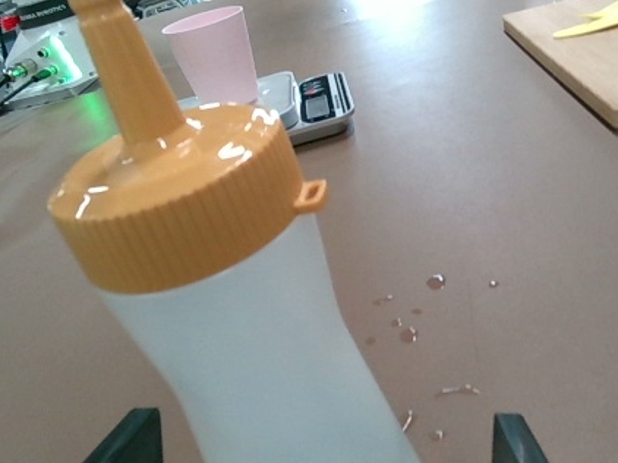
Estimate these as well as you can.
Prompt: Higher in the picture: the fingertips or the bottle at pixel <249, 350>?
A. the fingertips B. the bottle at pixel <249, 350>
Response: B

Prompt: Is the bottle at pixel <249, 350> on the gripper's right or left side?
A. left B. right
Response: A

